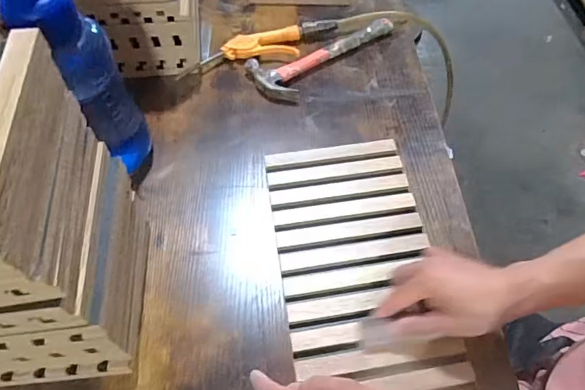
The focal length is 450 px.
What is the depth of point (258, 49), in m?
0.73
